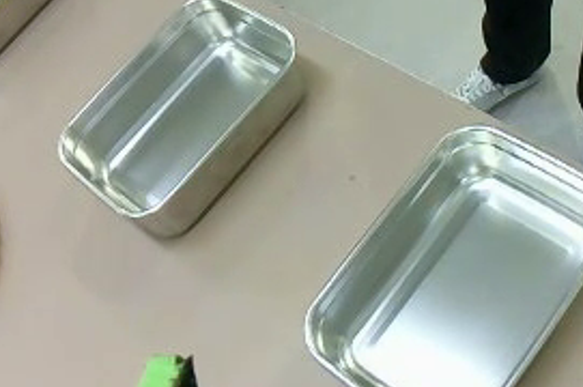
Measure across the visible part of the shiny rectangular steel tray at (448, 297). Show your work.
Real size ≈ 13.0 cm
Edge pixels: (381, 217), (545, 336)
Size in the image = √((545 − 381)² + (336 − 217)²) = 203 px
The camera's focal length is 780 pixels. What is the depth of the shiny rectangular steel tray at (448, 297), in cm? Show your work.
Distance from the camera = focal length × real size / size in the image = 780 × 13.0 / 203 = 50.0 cm
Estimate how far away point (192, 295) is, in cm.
54.5
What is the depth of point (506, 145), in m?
0.495
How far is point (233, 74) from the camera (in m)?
0.642
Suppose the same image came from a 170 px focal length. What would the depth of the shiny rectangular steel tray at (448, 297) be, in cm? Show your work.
Distance from the camera = focal length × real size / size in the image = 170 × 13.0 / 203 = 10.9 cm
